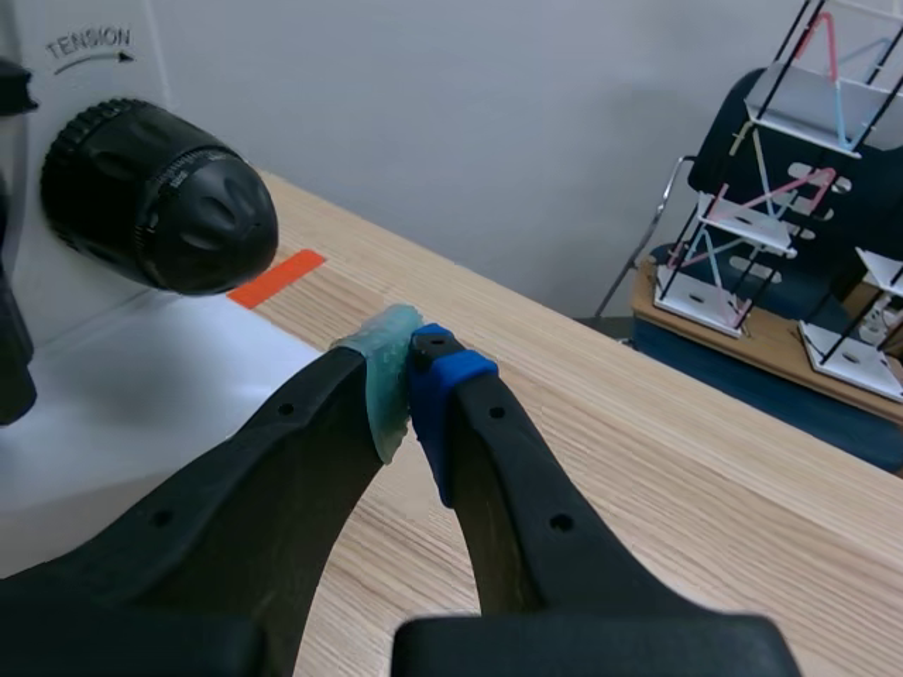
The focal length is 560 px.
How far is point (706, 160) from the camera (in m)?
1.02
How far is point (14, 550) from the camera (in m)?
0.18
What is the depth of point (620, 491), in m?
0.29
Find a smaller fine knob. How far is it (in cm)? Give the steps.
Pixel: (239, 215)
Edge pixels: (123, 275), (199, 129)
Size in the image = sqrt((199 - 123)**2 + (275 - 129)**2) = 165 px
Real size ~ 5.3 cm
Distance = focal length * real size / size in the image = 560 * 5.3 / 165 = 18.0 cm
